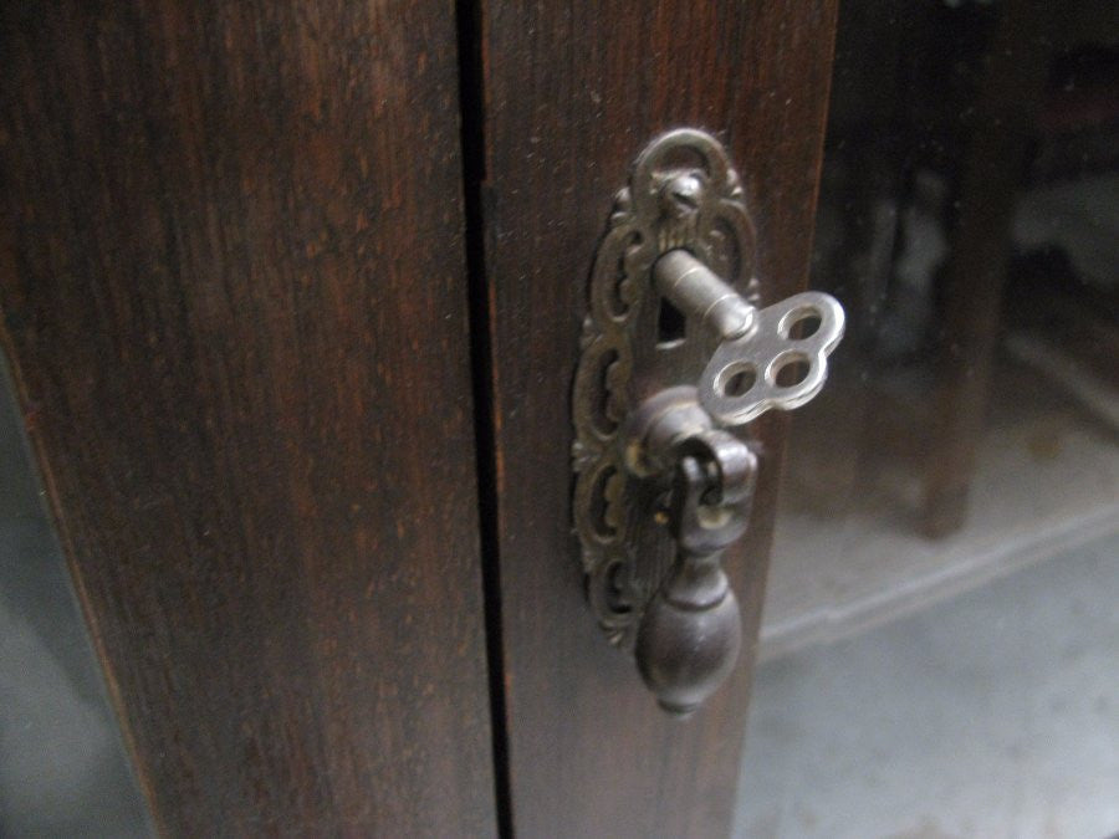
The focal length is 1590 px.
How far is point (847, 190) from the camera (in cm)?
33.2
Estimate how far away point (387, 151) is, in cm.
25.4
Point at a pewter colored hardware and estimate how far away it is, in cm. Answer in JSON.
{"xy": [681, 412], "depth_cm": 29.5}
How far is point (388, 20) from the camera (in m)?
0.246
